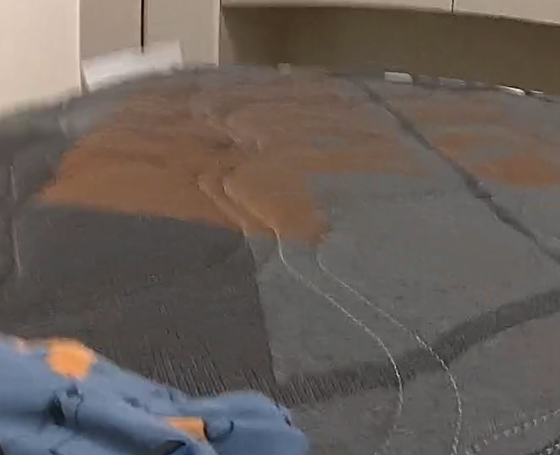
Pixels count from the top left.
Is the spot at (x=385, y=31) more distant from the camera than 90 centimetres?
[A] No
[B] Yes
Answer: B
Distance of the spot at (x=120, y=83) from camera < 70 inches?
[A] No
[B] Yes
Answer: B
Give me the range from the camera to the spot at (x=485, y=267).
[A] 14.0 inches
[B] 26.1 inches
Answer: A
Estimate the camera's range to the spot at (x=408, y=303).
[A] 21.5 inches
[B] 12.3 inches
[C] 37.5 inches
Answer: B
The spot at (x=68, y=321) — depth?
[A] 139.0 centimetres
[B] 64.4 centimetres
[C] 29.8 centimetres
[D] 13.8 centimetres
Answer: C
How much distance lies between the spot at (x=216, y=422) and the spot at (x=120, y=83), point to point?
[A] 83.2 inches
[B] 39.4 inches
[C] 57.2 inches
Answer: B
